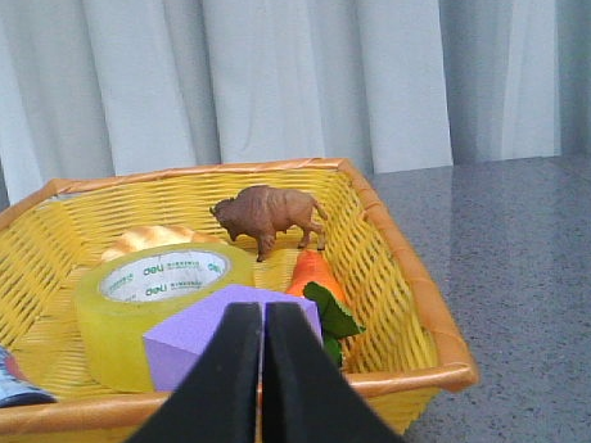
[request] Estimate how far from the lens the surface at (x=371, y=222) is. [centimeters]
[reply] about 37.5 cm
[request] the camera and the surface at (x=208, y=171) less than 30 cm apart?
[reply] no
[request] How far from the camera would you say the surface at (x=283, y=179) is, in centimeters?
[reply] about 50.2 cm
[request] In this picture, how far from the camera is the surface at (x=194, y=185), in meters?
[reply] about 0.502 m
